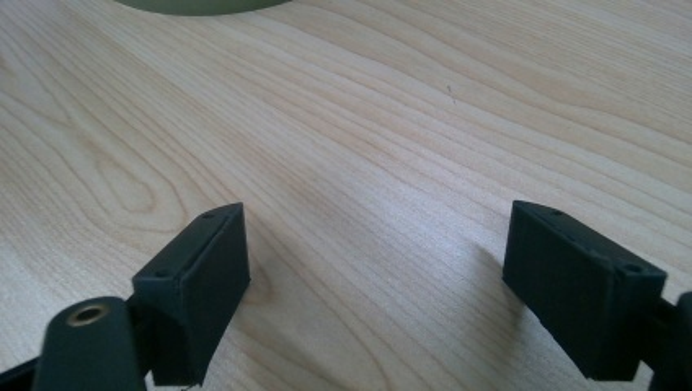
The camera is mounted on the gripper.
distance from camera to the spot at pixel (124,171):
4.8 inches
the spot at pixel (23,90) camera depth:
5.5 inches
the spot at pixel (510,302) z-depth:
3.9 inches
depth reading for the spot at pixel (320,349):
3.7 inches
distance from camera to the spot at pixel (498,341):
3.7 inches
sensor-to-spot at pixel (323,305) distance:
3.9 inches
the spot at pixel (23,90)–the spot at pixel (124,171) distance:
2.6 inches
